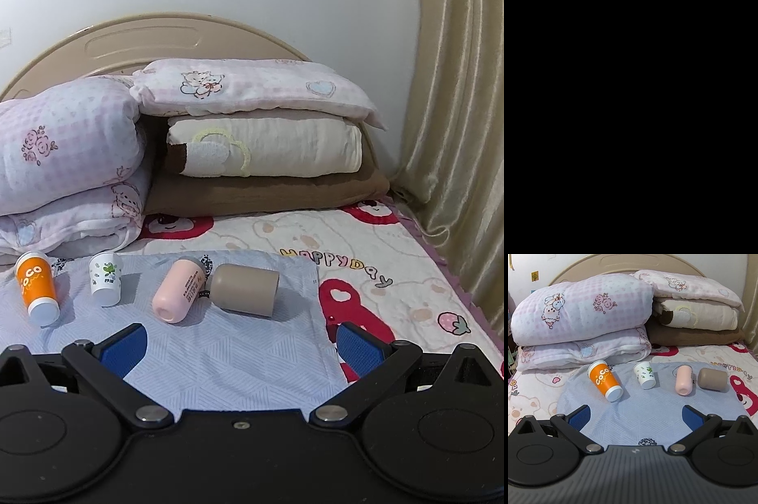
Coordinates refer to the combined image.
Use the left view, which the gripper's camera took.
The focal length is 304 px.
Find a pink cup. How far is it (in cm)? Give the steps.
Position in the image: (179, 290)
Endpoints: (162, 281), (194, 300)
Span in the image = √((194 - 162)² + (300 - 281)²) = 37 px
Actual span ≈ 6.1 cm
Distance = focal length · actual span / span in the image = 304 · 6.1 / 37 = 50.1 cm
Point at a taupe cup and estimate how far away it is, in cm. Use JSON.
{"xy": [247, 290], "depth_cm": 46.3}
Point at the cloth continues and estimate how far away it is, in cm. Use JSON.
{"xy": [224, 365], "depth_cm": 42.4}
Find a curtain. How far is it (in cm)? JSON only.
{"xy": [485, 138], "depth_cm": 68.8}
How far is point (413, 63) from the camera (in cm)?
94.2
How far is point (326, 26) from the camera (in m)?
0.841
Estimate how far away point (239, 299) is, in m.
0.468
